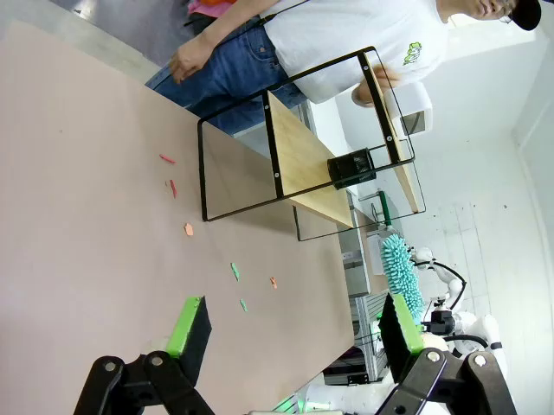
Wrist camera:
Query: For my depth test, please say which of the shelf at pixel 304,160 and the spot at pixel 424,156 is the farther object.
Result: the spot at pixel 424,156
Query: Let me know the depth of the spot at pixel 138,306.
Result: about 38 centimeters
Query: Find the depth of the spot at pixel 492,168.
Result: about 320 centimeters
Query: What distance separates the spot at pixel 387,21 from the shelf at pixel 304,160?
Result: about 41 centimeters
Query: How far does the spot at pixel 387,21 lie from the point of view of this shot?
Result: about 61 centimeters
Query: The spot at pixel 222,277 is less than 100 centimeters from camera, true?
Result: yes
